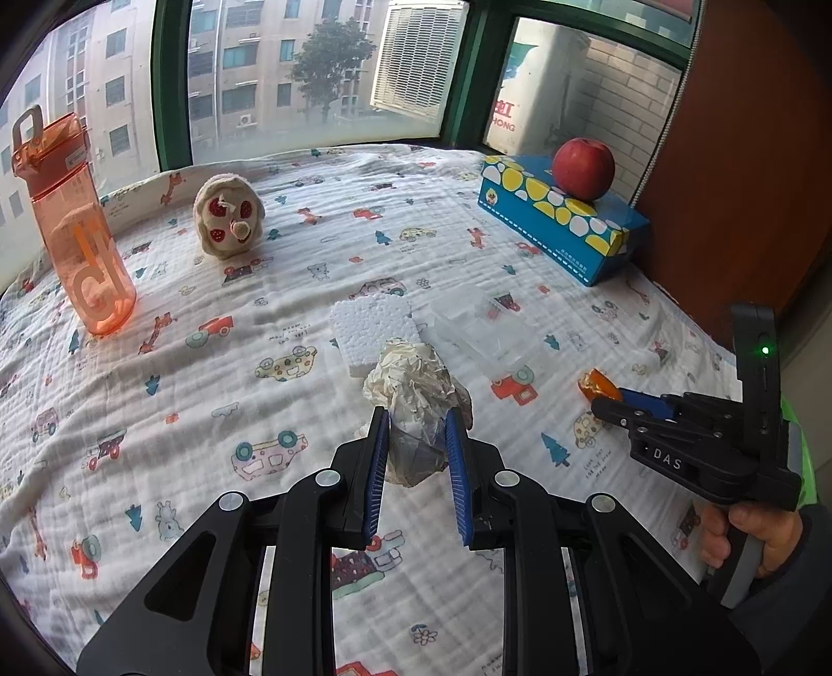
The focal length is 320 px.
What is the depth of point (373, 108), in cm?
52.3
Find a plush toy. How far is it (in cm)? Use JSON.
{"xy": [226, 216], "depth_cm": 25.4}
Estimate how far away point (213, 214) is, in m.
0.25
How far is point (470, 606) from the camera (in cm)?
13.4
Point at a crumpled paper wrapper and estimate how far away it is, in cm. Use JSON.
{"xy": [411, 385], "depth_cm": 12.8}
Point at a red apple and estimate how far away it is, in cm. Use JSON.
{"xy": [583, 169], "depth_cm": 31.0}
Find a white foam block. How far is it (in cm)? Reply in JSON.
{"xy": [372, 328], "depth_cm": 23.1}
